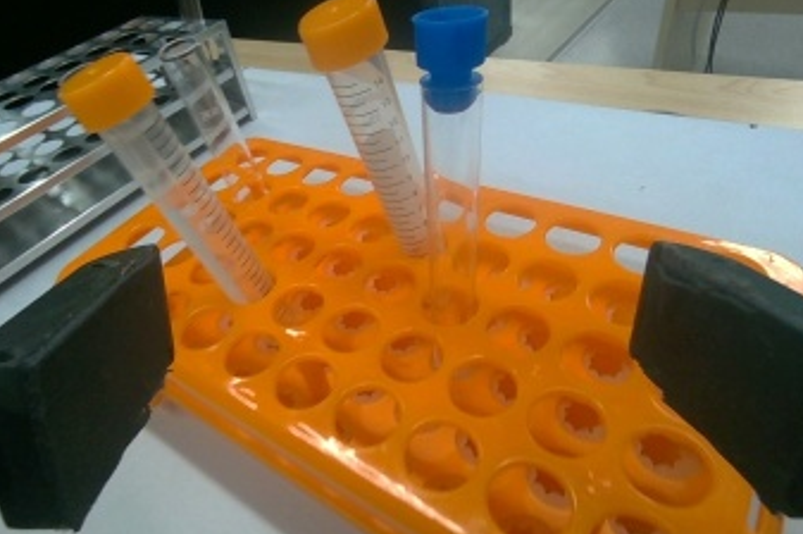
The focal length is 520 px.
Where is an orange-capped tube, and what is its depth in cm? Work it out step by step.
Position in the image: (172, 170)
Endpoints: (88, 68), (271, 281)
Span in the image = √((271 - 88)² + (281 - 68)²) = 281 px
Real span ≈ 8.4 cm
Depth = focal length · real span / span in the image = 520 · 8.4 / 281 = 15.5 cm
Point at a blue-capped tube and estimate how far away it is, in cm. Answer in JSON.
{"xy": [451, 139], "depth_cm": 12.7}
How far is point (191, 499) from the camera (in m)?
0.184
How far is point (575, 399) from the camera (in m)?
0.132
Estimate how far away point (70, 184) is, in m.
0.310
